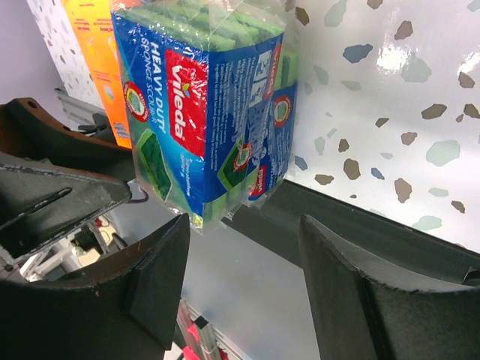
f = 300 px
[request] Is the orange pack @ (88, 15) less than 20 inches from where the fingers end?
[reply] Yes.
